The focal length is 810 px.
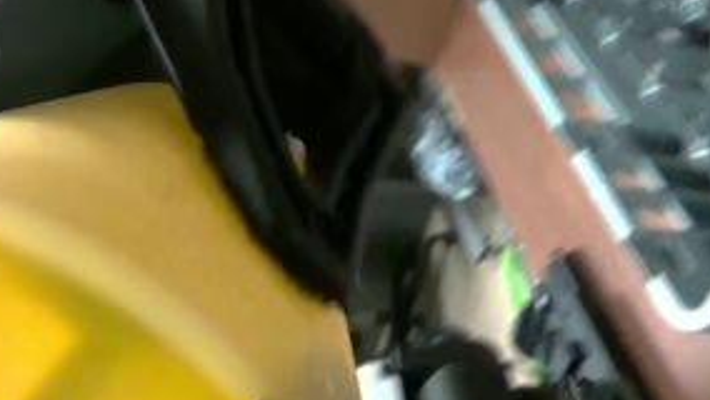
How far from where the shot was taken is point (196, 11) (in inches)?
4.55

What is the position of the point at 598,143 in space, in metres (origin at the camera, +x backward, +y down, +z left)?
(-0.444, -0.032, -0.137)

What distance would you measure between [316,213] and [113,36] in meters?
0.07

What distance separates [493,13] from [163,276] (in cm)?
51.9

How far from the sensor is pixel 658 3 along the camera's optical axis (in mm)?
489

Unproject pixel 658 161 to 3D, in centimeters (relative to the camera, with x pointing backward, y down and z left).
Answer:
(-44.2, -2.2, -17.1)

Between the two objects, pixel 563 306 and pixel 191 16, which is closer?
pixel 191 16

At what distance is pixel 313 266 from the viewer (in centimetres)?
9.7

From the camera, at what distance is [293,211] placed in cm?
9.9

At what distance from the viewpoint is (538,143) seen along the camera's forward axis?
684 mm

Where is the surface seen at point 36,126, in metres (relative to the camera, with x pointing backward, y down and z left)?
(-0.093, -0.008, 0.035)

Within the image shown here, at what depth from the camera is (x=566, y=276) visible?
23.23 inches

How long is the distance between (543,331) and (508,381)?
140 millimetres

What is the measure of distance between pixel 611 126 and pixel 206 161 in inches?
15.63

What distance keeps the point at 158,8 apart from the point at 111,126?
28mm

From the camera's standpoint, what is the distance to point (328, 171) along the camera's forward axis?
0.13m

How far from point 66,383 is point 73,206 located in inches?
1.93

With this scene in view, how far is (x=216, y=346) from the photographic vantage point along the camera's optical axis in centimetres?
6.8

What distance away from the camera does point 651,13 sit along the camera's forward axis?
48.8 centimetres
